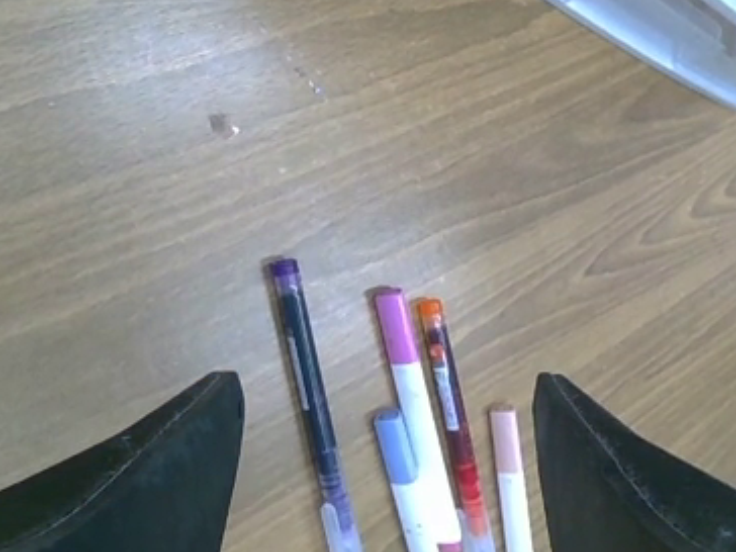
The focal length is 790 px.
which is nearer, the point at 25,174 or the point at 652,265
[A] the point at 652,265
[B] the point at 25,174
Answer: [B] the point at 25,174
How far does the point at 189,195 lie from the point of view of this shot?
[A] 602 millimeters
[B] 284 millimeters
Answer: [B] 284 millimeters
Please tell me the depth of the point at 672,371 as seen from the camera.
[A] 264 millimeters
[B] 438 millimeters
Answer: [B] 438 millimeters
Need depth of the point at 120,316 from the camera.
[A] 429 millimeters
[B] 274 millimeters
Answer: [B] 274 millimeters
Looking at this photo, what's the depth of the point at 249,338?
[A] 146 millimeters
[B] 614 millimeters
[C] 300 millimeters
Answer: [C] 300 millimeters
